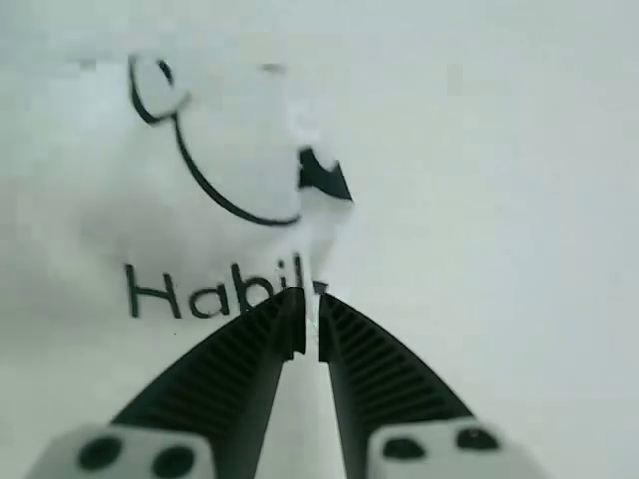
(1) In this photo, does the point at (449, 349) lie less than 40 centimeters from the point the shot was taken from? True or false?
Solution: True
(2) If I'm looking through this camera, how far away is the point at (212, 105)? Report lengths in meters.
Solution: It's 0.157 meters away.
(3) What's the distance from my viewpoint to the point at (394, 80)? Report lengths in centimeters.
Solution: Estimated at 19.2 centimeters.
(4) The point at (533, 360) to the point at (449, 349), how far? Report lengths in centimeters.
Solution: approx 4.3 centimeters
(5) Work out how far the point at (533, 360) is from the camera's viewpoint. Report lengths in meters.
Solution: It's 0.215 meters away.
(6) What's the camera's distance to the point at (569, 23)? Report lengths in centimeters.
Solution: Around 20.3 centimeters.
